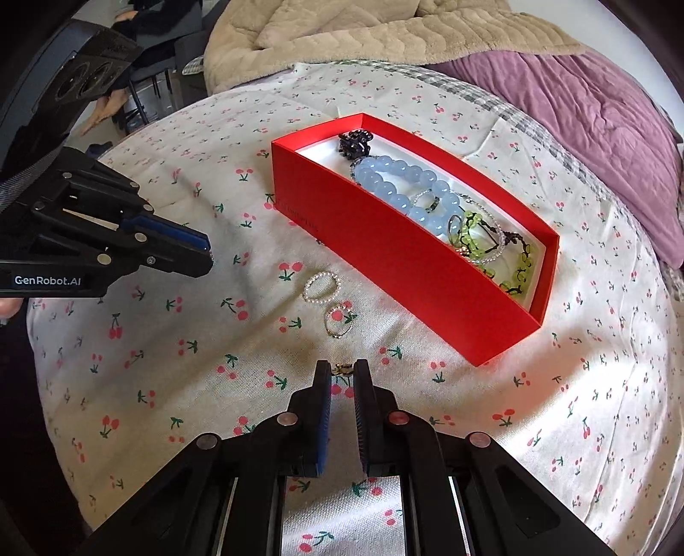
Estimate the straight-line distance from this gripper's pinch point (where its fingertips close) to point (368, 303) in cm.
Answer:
4.4

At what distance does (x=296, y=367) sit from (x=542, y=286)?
0.460 ft

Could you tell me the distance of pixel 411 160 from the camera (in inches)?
6.62

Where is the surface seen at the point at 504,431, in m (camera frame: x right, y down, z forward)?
(0.081, 0.066, 0.102)

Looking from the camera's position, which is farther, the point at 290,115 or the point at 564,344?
the point at 290,115

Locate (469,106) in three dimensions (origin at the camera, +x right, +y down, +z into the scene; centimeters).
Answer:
(18.3, -28.2, 27.2)

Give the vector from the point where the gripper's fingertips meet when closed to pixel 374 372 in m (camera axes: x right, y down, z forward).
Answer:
(0.016, 0.002, 0.008)

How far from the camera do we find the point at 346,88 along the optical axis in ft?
1.073

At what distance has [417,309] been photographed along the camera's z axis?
146mm

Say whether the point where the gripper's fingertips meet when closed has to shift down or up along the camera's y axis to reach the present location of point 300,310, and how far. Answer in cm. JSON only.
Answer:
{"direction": "up", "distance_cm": 3.1}

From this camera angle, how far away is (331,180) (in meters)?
0.127

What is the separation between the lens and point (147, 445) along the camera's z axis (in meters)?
0.094

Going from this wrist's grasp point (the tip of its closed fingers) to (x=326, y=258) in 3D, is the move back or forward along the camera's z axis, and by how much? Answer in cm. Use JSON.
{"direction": "forward", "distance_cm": 3.6}

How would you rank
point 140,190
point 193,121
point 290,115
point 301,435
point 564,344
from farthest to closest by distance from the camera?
point 193,121
point 290,115
point 140,190
point 564,344
point 301,435

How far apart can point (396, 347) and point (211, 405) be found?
103 mm

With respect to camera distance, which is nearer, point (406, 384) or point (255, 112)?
point (406, 384)

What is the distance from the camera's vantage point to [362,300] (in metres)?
0.153

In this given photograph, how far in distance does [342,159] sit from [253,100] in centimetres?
28.1

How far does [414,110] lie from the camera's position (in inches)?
11.62

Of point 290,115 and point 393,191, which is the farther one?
point 290,115

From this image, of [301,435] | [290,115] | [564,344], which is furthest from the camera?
[290,115]

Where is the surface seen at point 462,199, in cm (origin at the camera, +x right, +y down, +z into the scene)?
(8.1, -6.9, 15.5)

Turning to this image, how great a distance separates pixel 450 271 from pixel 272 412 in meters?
0.109

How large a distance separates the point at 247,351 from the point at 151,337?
0.064 metres

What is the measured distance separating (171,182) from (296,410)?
0.231 meters

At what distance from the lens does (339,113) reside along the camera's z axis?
26.4 cm

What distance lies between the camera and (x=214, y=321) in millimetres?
139
